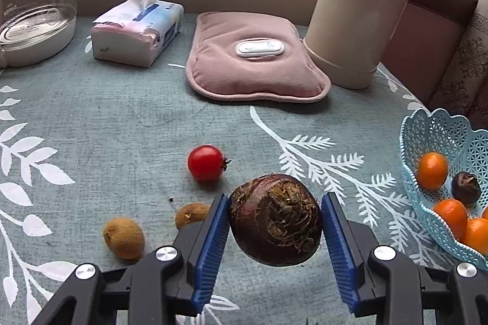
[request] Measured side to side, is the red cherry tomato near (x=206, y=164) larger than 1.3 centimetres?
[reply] yes
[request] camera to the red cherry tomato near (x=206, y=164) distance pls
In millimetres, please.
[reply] 210 millimetres
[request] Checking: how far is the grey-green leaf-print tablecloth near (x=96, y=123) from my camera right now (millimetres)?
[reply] 228 millimetres
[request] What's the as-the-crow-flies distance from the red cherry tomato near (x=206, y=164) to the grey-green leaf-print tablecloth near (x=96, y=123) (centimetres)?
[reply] 12.3 centimetres
